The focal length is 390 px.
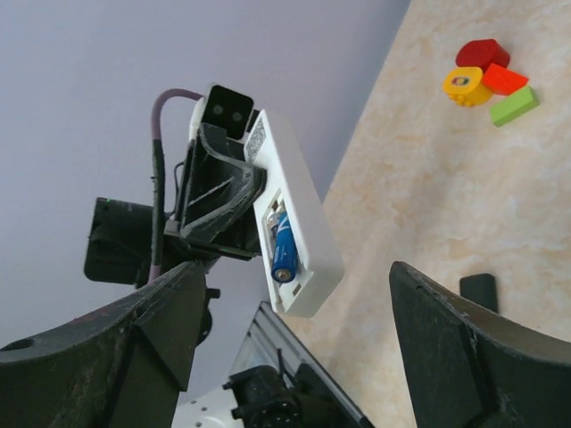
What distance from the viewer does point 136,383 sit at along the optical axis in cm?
8.9

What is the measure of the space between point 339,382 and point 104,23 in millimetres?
633

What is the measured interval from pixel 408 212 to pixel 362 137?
21.5cm

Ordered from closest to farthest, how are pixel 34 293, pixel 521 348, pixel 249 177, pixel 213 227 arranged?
pixel 521 348 < pixel 249 177 < pixel 213 227 < pixel 34 293

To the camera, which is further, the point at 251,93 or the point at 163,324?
the point at 251,93

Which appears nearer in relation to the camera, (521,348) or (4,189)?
(521,348)

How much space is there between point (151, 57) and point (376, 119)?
390 mm

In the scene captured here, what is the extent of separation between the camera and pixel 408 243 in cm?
52.1

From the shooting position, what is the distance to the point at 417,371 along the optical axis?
0.364 feet

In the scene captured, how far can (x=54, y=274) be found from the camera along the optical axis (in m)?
0.64

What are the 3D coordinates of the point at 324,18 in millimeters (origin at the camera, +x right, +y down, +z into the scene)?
(74, -369, 722)

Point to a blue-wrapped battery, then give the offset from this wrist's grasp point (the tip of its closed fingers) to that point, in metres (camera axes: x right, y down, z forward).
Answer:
(284, 252), offset (-0.004, -0.005, 0.020)

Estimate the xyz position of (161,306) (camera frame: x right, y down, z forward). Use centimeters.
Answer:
(-3.3, 2.5, 10.4)

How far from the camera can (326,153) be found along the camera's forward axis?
787 mm

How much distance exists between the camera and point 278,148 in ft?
0.73

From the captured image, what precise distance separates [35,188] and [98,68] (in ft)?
0.68

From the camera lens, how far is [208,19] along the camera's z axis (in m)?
0.65

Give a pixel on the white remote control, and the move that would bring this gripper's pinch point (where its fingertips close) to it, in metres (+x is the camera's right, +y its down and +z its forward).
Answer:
[310, 232], offset (0.008, -0.013, 0.022)

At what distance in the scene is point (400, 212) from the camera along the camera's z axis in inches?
21.83
